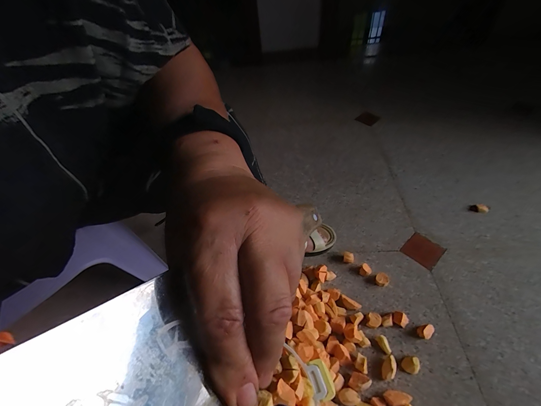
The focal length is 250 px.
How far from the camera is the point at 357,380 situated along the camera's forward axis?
1.586 feet

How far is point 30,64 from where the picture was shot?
16.6cm

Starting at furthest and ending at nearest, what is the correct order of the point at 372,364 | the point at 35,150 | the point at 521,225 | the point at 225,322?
1. the point at 521,225
2. the point at 372,364
3. the point at 35,150
4. the point at 225,322

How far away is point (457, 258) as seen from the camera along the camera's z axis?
0.645 m

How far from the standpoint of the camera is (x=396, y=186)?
2.700ft

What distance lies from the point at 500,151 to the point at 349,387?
1.115 m

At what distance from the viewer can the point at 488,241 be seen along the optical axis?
66.8 cm

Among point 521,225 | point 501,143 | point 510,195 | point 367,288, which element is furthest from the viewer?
point 501,143

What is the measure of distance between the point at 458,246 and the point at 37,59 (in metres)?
0.841

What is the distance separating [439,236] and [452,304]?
0.603ft

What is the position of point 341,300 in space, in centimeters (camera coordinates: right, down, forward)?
(16.8, 22.9, 59.3)

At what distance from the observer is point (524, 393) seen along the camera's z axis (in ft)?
1.542

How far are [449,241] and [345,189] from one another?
0.321m

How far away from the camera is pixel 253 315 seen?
10.1 centimetres

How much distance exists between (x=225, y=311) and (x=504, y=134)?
1.349 m

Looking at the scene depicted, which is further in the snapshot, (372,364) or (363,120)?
(363,120)

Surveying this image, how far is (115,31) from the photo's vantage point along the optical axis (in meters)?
0.188

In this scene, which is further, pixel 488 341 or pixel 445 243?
pixel 445 243

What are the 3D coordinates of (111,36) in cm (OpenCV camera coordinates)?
(-11.8, -12.4, 18.8)

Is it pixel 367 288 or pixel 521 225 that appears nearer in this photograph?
pixel 367 288

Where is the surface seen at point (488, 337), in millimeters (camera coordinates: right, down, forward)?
(459, 283, 531)

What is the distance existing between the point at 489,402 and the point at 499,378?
0.055m

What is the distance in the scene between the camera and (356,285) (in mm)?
624
